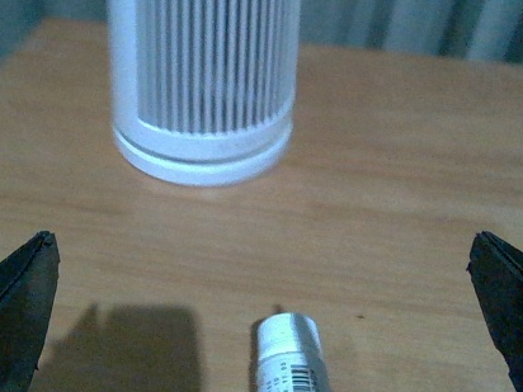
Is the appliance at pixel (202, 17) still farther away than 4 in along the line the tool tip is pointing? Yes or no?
yes
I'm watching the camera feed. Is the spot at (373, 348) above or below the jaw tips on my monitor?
below
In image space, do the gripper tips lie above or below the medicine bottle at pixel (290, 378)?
above
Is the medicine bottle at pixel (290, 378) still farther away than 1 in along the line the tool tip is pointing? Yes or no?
yes
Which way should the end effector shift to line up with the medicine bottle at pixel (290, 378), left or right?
right
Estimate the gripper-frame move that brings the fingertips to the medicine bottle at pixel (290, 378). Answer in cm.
1.9 cm right, 10.7 cm down and 4.5 cm forward
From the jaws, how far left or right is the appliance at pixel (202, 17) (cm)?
1.8 cm left
